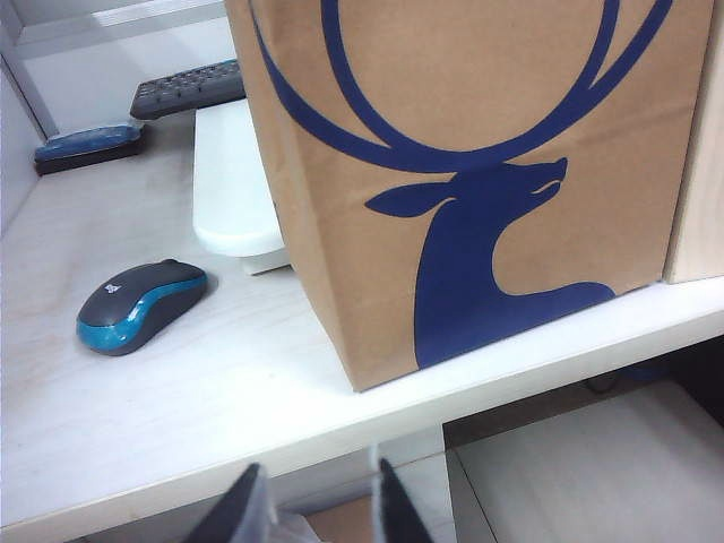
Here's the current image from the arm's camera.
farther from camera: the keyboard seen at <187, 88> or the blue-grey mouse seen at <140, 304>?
keyboard
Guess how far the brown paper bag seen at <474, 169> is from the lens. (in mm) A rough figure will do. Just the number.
237
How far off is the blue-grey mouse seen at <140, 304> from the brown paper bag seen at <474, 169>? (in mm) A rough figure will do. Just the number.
240
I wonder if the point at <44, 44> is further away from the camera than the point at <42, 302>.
yes
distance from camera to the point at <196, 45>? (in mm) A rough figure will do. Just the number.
711
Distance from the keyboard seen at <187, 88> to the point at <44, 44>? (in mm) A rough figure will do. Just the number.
218
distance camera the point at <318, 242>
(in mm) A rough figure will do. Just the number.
230
